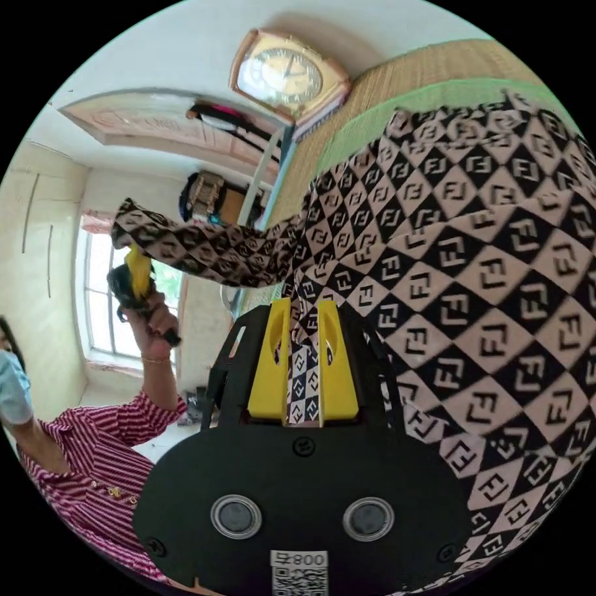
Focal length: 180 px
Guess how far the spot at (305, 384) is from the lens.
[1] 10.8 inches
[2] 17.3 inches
[1]
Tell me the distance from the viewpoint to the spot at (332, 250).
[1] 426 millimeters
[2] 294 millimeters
[2]
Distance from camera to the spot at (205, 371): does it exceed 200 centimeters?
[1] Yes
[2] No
[1]
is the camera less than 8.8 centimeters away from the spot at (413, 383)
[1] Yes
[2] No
[2]
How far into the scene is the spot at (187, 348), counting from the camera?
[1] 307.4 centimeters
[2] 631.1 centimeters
[1]
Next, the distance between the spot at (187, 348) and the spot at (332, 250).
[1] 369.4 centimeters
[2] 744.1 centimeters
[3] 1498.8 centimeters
[1]
